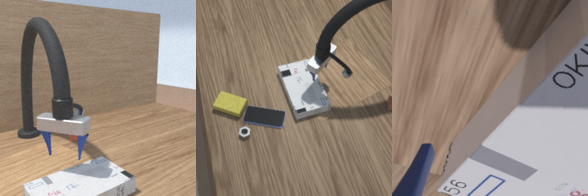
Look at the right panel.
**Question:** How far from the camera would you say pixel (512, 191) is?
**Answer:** 8.1 in

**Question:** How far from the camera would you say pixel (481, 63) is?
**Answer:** 7.5 in

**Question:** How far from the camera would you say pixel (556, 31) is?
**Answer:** 6.1 in

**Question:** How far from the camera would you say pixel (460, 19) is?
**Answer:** 6.8 in

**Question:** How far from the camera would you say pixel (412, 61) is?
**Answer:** 7.7 in

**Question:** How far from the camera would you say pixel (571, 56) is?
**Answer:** 5.1 in

